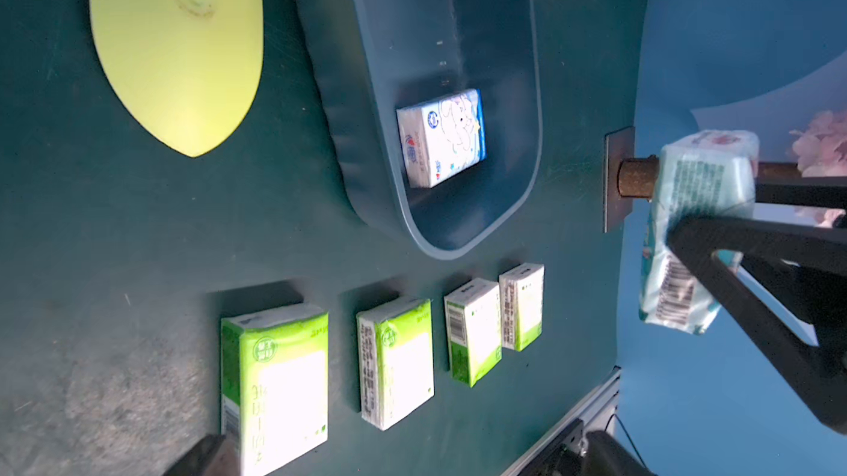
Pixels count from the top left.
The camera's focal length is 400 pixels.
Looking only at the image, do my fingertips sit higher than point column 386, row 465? Yes.
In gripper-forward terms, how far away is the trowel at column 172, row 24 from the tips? The trowel at column 172, row 24 is 5.0 inches ahead.
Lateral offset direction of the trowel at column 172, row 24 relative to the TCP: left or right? Confirmed: left.
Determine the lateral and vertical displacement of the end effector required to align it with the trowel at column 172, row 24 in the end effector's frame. Go 4.1 inches left and 2.9 inches up.
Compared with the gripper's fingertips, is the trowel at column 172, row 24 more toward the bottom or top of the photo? The trowel at column 172, row 24 is nearer the top of the photo than the gripper's fingertips.
